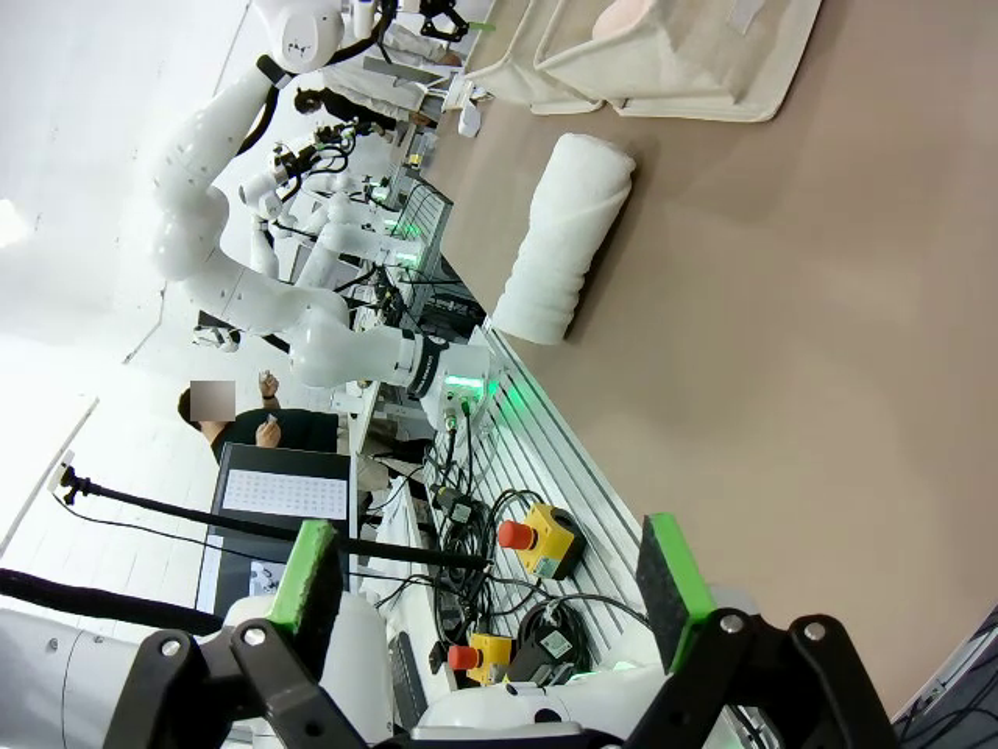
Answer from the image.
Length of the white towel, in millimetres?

219

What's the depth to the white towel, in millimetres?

534

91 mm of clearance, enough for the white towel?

Yes.

